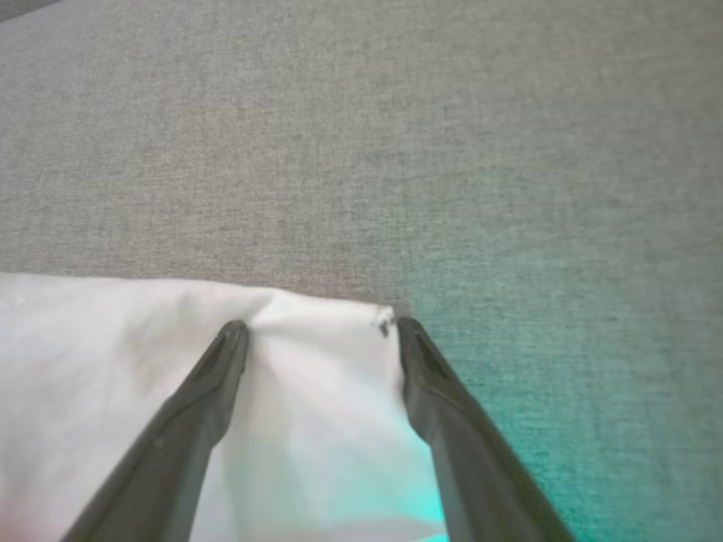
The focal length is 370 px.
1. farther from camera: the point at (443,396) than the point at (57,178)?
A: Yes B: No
B: No
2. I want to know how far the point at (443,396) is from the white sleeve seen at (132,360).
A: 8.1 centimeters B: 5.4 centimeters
A: 8.1 centimeters
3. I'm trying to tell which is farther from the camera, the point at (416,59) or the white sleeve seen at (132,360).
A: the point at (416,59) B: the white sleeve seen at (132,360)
A: the point at (416,59)
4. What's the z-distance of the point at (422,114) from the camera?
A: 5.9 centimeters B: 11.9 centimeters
B: 11.9 centimeters
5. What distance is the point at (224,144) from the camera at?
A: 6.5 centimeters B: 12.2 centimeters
B: 12.2 centimeters
